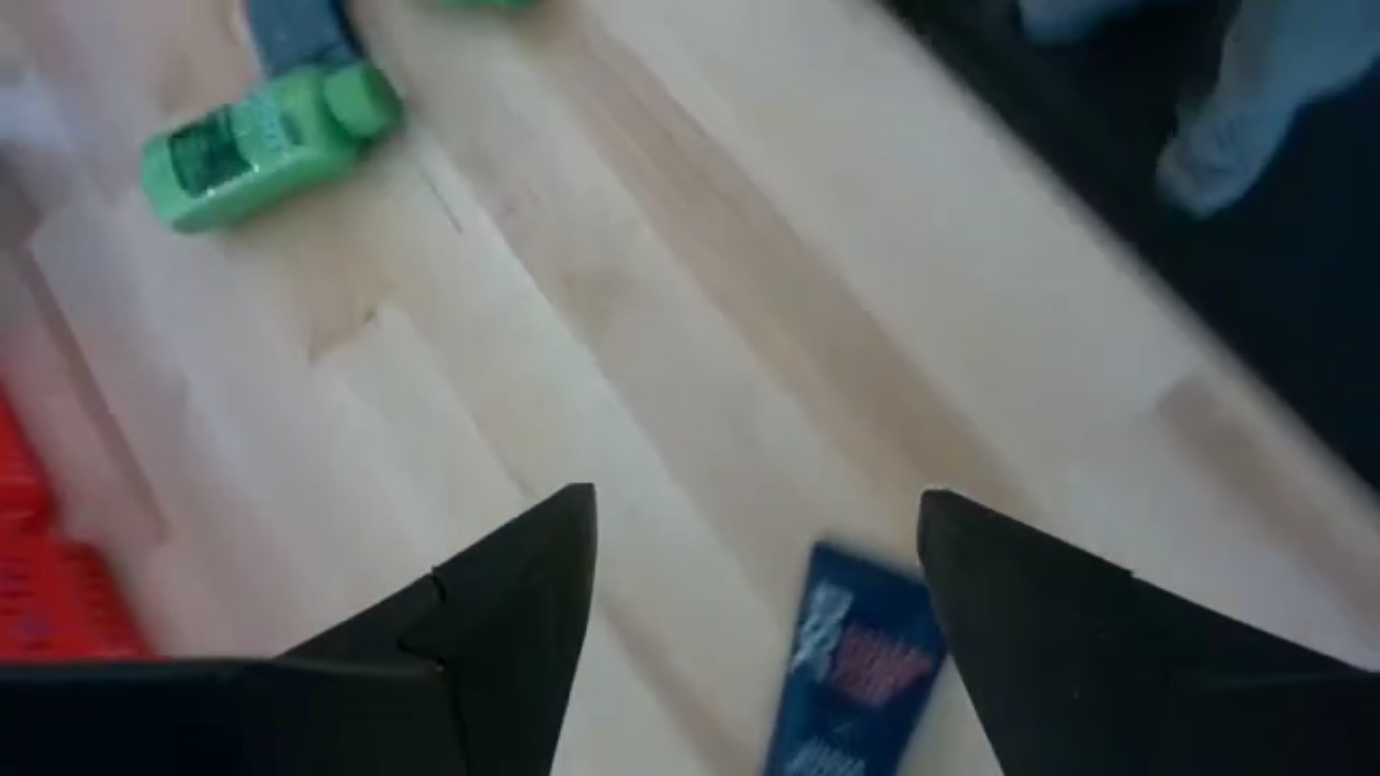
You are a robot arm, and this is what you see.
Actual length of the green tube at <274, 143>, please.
Around 9.9 cm

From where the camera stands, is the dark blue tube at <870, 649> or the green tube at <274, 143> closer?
The dark blue tube

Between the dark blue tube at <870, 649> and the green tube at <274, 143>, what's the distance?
Around 25.6 cm

